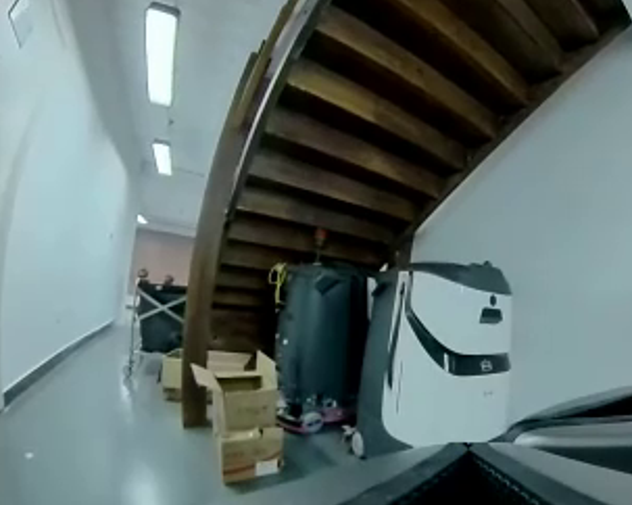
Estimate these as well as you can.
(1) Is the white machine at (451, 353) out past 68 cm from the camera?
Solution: Yep.
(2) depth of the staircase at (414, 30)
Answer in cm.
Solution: 131
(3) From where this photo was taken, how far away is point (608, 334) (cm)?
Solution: 90
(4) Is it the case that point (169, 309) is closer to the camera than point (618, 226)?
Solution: Nope.
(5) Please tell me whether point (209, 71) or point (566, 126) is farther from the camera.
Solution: point (209, 71)
